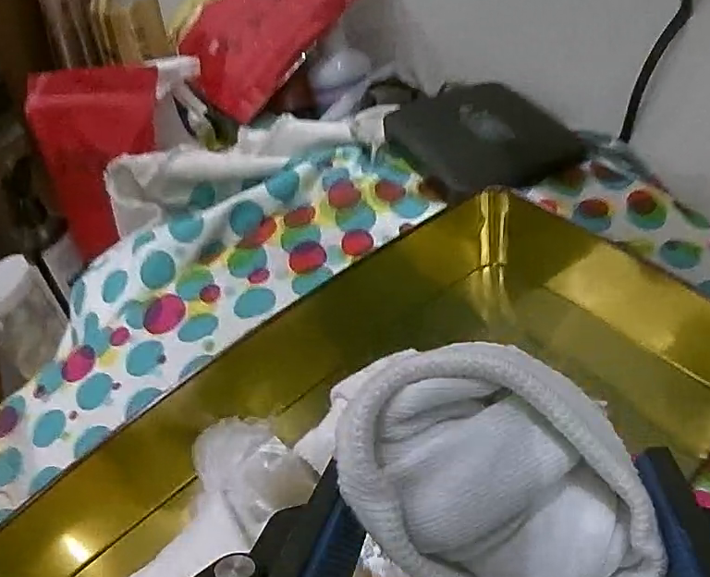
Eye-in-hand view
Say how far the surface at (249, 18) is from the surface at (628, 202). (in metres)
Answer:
Approx. 0.393 m.
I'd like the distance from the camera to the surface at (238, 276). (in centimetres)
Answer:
Approx. 32.9 cm.
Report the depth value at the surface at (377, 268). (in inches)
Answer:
Approx. 9.6 in.
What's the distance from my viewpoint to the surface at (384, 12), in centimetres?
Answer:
Approx. 49.8 cm.
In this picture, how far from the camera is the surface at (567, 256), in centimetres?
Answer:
Approx. 24.5 cm.
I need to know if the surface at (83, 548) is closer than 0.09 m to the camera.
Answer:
No.
